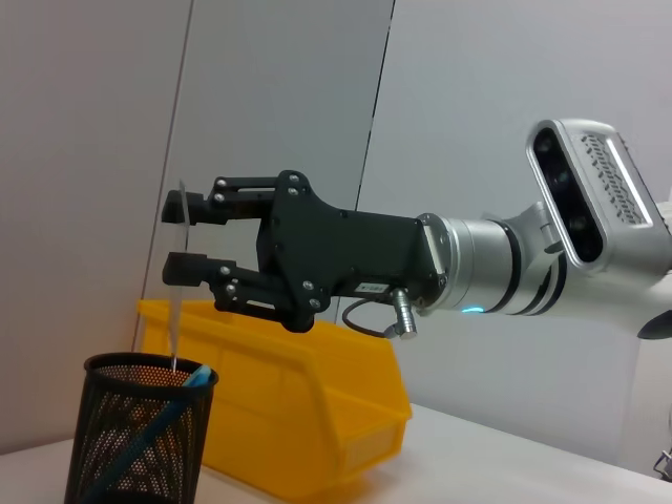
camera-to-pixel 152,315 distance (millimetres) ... 558
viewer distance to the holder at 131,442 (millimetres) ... 372
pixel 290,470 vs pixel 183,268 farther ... pixel 290,470
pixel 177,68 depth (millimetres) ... 580
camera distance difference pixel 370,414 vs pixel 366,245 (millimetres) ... 234
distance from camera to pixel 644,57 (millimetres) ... 800
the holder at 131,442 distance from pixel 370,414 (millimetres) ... 264
